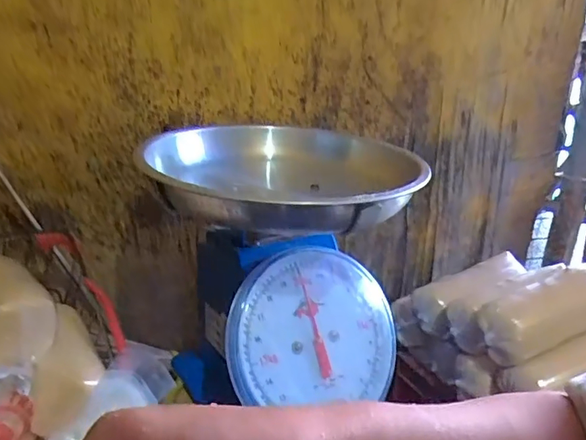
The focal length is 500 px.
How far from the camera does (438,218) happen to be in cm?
100.1

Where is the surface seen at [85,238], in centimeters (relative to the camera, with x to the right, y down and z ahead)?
(-27.9, 2.5, 69.0)

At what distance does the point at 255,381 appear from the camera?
527 millimetres

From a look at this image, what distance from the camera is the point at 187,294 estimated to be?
77.3 cm

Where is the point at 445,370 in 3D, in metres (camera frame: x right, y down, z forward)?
(0.230, 0.226, 0.749)

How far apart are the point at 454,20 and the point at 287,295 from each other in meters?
0.534

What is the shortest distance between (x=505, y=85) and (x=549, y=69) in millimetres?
126

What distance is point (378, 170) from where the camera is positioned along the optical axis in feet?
2.331

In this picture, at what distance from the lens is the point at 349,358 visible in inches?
23.30

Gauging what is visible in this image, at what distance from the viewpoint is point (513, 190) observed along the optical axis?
1.078m

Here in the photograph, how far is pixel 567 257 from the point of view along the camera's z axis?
1303mm

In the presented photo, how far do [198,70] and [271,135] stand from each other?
12.9 cm

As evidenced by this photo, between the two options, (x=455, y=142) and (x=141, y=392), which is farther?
(x=455, y=142)

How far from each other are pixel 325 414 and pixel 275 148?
20.50 inches

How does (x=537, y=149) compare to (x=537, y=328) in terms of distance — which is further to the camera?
(x=537, y=149)

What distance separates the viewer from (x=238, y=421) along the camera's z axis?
0.611 ft

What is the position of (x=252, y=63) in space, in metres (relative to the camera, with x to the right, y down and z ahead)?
(-0.055, -0.210, 0.681)

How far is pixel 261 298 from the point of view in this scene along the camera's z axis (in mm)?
548

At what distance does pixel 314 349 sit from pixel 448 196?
54.4 centimetres

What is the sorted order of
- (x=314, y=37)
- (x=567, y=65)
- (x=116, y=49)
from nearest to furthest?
(x=116, y=49) → (x=314, y=37) → (x=567, y=65)

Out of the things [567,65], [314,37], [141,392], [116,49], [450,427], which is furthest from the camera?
[567,65]

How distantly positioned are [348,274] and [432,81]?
40.2 cm

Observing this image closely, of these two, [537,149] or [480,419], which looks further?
[537,149]
